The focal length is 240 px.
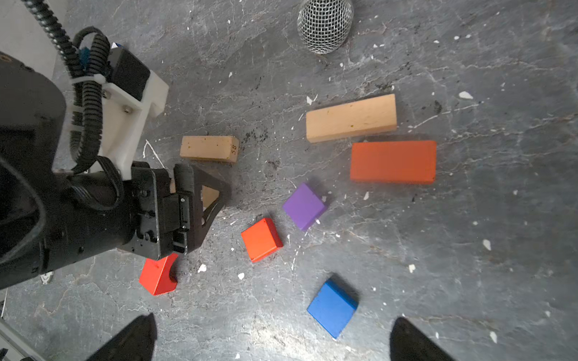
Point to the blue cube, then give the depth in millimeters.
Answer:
(332,308), 193 millimeters

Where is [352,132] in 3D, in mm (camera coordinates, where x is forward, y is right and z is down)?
(216, 54, -39)

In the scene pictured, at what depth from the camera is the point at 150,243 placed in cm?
17.6

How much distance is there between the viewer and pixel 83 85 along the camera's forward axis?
0.149m

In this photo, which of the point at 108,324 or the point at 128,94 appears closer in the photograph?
the point at 128,94

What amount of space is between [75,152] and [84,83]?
42 millimetres

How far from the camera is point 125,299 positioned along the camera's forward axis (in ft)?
0.993

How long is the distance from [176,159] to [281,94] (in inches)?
6.16

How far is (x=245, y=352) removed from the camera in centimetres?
22.9

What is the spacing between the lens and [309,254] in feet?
0.731

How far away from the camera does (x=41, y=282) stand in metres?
0.387

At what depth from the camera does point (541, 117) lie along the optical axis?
0.180m

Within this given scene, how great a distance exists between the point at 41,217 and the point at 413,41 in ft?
0.922

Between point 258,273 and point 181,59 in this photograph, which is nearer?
point 258,273

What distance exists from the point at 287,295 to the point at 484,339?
144 millimetres

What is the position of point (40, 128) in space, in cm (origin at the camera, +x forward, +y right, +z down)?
(9.0, -9.8, -1.9)

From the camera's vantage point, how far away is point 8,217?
10.2 centimetres

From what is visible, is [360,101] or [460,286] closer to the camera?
[460,286]
